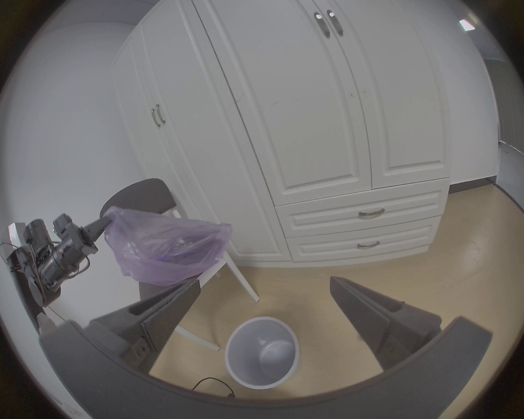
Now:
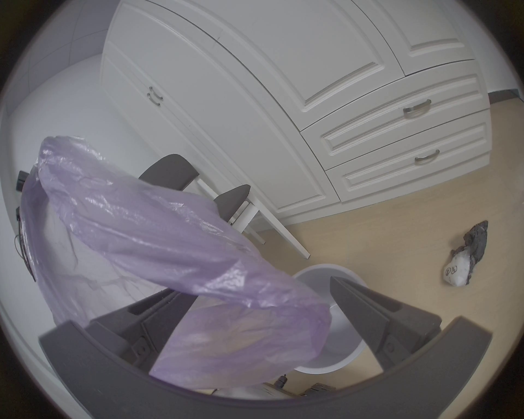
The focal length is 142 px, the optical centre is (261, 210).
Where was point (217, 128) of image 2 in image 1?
[206, 175]
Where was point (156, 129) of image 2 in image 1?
[148, 144]
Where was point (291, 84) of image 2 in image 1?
[281, 170]
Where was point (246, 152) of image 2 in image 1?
[225, 204]
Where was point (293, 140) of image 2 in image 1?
[268, 210]
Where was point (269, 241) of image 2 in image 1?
[224, 277]
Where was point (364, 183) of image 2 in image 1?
[314, 253]
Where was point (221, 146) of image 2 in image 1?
[205, 190]
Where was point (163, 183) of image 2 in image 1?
[141, 206]
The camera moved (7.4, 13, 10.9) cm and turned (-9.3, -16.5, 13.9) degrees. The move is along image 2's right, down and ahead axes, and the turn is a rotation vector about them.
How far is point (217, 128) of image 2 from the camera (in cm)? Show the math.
Match in image 1: (206, 175)
Lens distortion: too large to triangulate
Depth ~ 54.3 cm
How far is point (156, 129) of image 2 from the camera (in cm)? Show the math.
Match in image 1: (148, 144)
Lens distortion: too large to triangulate
Depth ~ 63.8 cm
